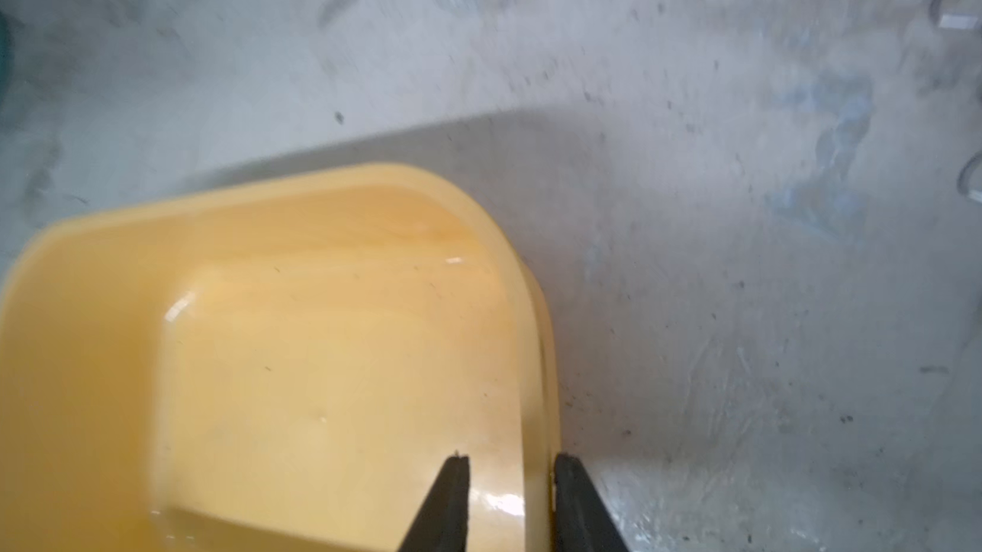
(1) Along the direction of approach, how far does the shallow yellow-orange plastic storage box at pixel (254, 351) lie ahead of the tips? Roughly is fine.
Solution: ~10 cm
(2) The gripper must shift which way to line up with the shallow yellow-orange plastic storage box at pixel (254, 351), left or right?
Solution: left
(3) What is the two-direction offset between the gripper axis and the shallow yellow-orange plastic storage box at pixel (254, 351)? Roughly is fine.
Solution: left by 13 cm, down by 5 cm
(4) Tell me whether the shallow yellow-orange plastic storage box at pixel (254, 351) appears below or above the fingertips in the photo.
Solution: above
